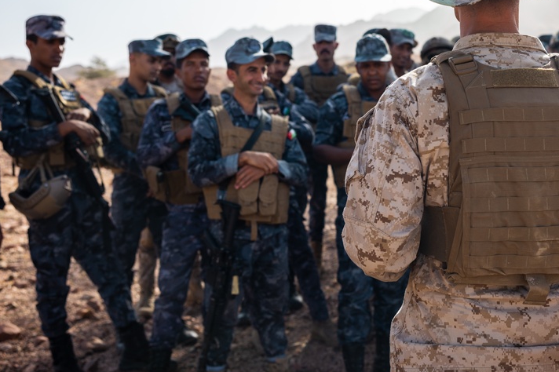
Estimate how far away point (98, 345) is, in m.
4.375
